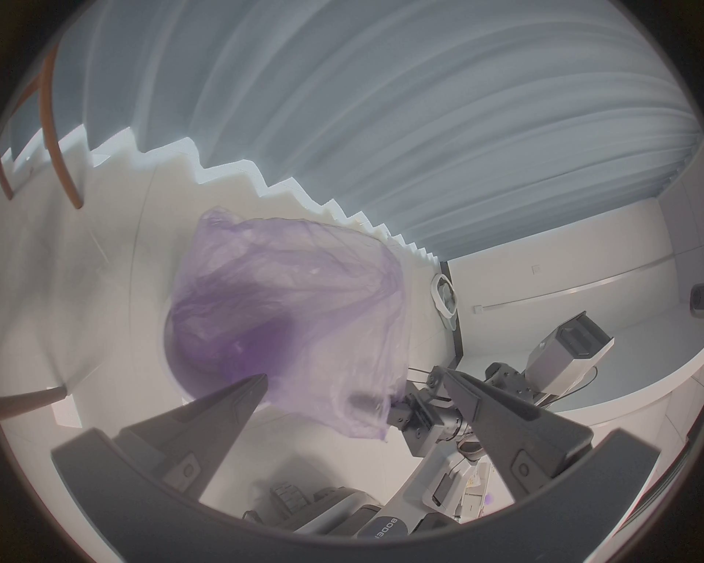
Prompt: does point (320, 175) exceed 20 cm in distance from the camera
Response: Yes.

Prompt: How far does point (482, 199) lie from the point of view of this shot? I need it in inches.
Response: About 31.0 in.

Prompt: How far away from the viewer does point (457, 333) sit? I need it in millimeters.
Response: 1773 mm.

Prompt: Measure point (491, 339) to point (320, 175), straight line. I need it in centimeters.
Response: Around 200.6 cm.

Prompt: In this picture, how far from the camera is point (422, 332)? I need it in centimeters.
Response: Point (422, 332) sits about 128.5 cm away.

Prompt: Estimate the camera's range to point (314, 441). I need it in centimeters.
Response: Close to 51.8 cm.

